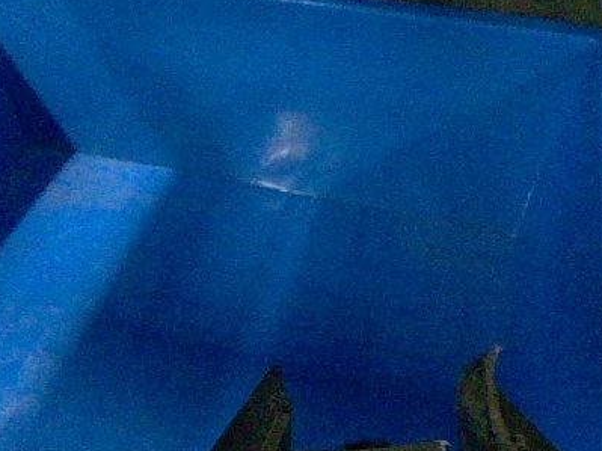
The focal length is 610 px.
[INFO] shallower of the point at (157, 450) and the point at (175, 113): The point at (157, 450).
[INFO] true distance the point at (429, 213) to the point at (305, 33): 163mm.
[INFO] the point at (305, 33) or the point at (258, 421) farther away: The point at (305, 33).
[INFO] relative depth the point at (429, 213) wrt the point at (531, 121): 82mm.
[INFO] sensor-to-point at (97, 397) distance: 382mm.
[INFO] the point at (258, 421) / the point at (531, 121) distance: 343mm.
